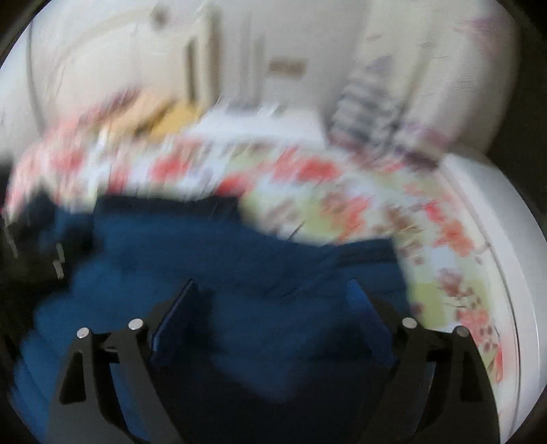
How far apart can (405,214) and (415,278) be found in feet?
0.351

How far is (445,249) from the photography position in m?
0.231

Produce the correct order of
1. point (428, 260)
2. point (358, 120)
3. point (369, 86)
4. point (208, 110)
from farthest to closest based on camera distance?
point (208, 110), point (358, 120), point (369, 86), point (428, 260)

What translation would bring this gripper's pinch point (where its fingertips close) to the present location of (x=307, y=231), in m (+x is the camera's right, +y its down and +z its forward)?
(0.038, -0.028, 0.103)

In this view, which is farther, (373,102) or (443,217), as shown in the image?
(373,102)

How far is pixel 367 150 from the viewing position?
684mm

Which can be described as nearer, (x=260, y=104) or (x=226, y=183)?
(x=226, y=183)

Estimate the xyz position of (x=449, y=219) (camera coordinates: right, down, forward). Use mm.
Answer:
(311, -9, 274)

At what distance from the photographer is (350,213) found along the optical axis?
25.7 centimetres

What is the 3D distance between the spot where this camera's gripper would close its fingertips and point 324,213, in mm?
147

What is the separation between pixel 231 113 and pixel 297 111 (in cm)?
30.3

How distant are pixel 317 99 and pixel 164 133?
2.366ft

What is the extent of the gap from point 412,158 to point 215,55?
95.0 cm

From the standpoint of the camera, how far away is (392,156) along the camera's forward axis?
38.5 centimetres

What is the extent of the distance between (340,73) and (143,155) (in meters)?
0.930

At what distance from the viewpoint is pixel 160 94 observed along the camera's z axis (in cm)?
81.7

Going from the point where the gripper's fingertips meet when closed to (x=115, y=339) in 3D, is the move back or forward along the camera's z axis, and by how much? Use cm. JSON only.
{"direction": "back", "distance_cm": 7.5}

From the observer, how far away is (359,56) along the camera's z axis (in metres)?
0.526

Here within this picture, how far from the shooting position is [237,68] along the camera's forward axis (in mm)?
797

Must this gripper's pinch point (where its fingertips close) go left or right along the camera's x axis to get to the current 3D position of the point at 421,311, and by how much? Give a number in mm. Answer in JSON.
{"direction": "right", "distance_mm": 160}

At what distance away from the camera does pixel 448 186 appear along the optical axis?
324mm

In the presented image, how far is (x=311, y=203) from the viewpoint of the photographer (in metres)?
0.262

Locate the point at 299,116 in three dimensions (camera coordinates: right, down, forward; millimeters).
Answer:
(118, -461, 821)

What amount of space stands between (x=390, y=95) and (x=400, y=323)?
748 mm

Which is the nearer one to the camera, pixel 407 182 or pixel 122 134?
pixel 407 182

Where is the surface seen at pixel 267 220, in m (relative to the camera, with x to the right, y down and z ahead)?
(-0.005, -0.004, 0.238)

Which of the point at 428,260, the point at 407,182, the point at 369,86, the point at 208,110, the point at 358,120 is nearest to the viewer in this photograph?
the point at 428,260
